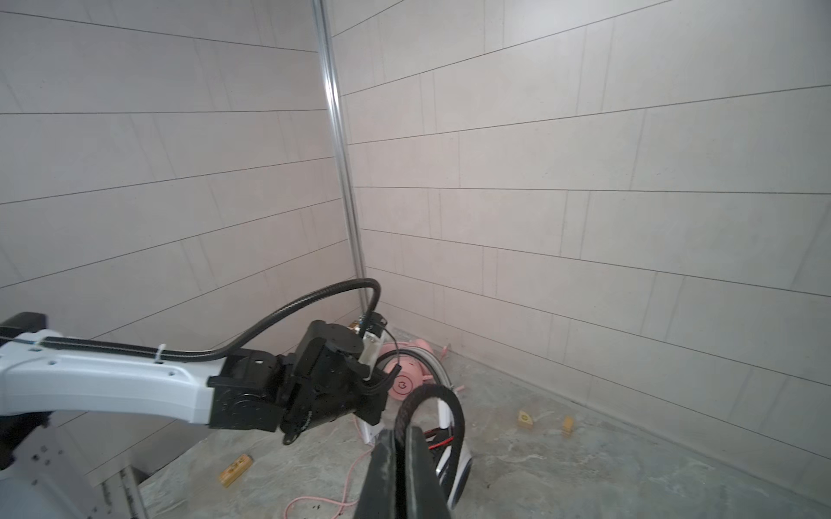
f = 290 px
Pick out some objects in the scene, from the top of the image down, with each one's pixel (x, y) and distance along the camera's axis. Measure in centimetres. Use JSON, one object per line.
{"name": "yellow wooden block", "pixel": [524, 420], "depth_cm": 64.4}
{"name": "yellow wooden block", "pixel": [244, 461], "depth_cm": 62.9}

